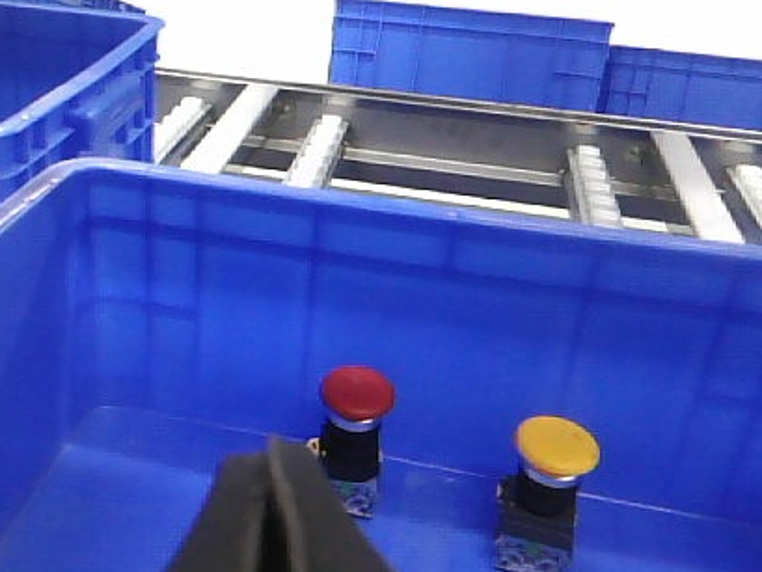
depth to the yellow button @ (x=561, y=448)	42.0 centimeters
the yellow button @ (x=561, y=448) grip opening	3.7 centimeters
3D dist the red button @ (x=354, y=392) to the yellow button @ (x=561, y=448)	9.9 centimeters
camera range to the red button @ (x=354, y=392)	45.1 centimeters
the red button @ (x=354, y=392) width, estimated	3.6 centimeters
